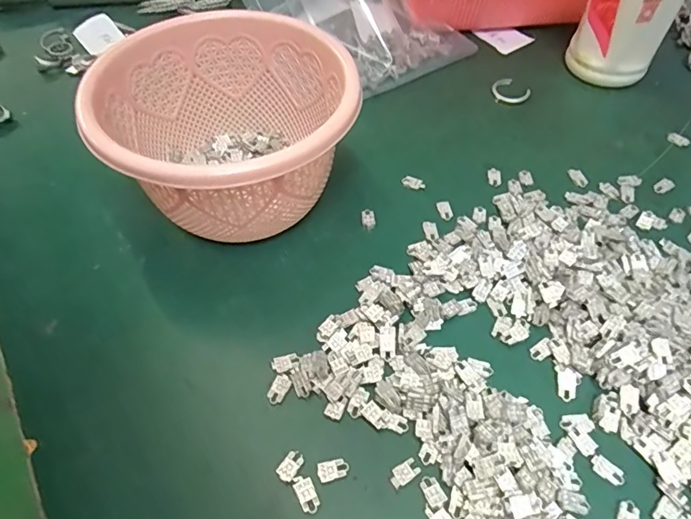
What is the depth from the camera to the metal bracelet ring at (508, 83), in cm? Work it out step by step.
Edge pixels: (491, 87), (530, 96)
True size across the line of sight ≈ 3.4 cm
Apparent size = √((530 − 491)² + (96 − 87)²) = 40 px
Focal length ≈ 480 px
Depth = focal length × true size ÷ apparent size = 480 × 3.4 ÷ 40 = 40.8 cm
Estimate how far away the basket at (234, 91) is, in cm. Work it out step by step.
Edge pixels: (73, 104), (362, 104)
True size across the line of sight ≈ 17.8 cm
Apparent size = 362 − 73 = 289 px
Depth = focal length × true size ÷ apparent size = 480 × 17.8 ÷ 289 = 29.6 cm
